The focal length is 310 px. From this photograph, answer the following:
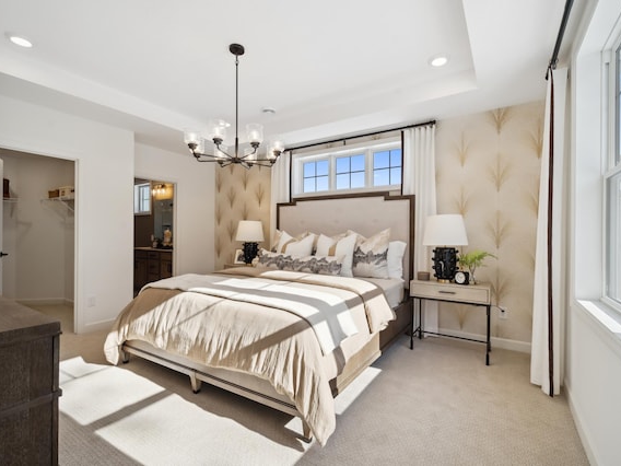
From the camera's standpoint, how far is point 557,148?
2.19 metres

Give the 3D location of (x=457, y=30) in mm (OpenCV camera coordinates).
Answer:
(1098, -1510, 2298)

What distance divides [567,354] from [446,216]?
140cm

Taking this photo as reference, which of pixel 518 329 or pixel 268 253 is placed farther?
pixel 268 253

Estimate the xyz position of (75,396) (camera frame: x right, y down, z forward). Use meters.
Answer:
(-1.61, 1.13, 2.20)

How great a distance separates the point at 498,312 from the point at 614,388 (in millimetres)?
1991

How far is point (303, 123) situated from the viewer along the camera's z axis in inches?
153

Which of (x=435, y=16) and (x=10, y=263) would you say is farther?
(x=10, y=263)

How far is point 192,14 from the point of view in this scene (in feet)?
7.27

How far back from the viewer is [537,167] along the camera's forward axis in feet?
9.80

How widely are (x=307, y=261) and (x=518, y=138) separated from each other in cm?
249

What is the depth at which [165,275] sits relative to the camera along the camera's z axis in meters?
5.51

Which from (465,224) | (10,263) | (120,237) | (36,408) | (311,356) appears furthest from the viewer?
(10,263)

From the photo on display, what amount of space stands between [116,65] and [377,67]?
93.7 inches

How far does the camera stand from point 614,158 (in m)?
1.73

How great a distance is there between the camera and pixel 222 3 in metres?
2.10

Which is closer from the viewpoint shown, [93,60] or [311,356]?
[311,356]

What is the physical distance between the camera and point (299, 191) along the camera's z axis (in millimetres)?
4683

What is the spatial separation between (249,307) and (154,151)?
3719 mm

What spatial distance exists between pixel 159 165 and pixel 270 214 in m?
1.83

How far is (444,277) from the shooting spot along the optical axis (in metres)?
3.07

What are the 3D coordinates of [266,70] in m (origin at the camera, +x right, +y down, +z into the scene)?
(-0.41, -1.53, 2.96)

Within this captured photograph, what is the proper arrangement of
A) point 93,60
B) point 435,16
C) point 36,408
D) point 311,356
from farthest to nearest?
point 93,60, point 435,16, point 311,356, point 36,408
